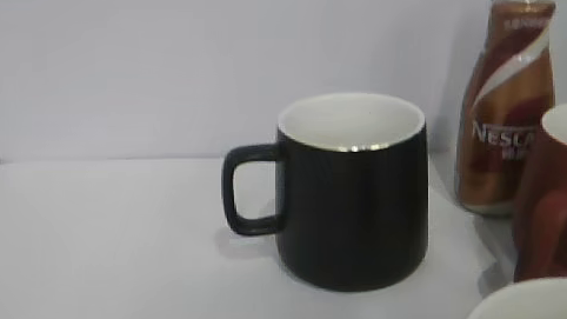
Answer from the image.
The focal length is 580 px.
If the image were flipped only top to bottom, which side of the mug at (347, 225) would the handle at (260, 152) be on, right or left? left
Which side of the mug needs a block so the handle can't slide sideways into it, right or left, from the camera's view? left
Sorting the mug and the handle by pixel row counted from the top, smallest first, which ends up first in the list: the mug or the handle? the handle
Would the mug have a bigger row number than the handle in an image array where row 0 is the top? yes
